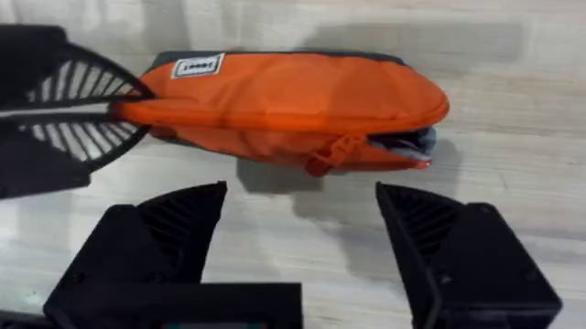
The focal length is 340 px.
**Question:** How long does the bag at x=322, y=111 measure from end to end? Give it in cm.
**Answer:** Approximately 20.0 cm

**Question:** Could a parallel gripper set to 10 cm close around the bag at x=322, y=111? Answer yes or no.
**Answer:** Yes

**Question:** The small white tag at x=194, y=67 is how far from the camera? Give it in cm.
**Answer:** Approximately 23.7 cm

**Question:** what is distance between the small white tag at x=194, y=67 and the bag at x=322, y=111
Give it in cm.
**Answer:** Approximately 10.5 cm

